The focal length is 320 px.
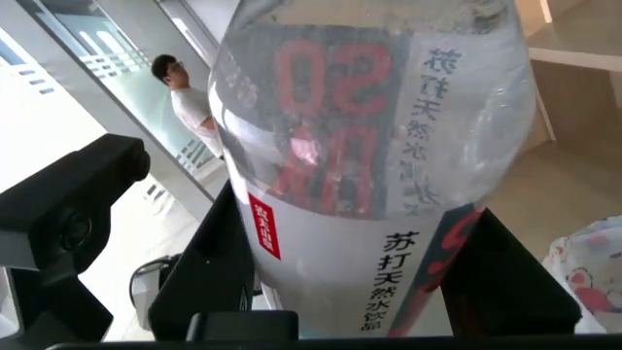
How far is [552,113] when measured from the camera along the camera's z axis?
0.70m

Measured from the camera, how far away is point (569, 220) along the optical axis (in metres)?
0.61

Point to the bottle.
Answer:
(368, 145)

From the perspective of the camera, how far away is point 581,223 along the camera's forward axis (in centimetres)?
59.2

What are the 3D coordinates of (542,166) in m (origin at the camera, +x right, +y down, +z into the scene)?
(0.556, -0.020, 0.754)

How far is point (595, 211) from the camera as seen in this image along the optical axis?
59.6 cm

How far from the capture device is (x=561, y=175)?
2.306ft

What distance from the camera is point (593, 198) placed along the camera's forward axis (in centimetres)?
61.6

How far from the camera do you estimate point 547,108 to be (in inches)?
27.21

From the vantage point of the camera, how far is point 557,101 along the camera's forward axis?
685mm

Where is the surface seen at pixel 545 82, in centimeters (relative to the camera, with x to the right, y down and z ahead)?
(49.8, -19.8, 66.7)
